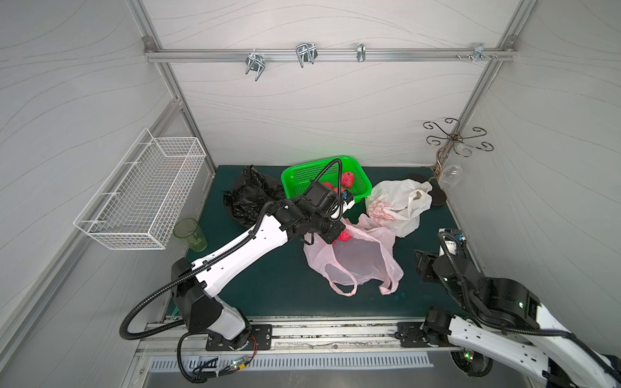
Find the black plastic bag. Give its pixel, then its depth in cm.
(246, 200), 97.7 cm
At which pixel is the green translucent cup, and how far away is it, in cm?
(187, 228), 85.5 cm
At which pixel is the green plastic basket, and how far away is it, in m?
(298, 178), 1.158 m
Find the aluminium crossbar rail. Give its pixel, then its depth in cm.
(482, 54), 76.8 cm
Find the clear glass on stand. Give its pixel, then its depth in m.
(452, 174), 0.896 m
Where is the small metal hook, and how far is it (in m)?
(361, 55), 0.803 m
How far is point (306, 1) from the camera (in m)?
0.737
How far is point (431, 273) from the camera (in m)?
0.592
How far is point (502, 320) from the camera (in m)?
0.432
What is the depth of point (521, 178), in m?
0.766
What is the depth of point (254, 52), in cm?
79.4
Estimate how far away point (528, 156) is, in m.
0.742
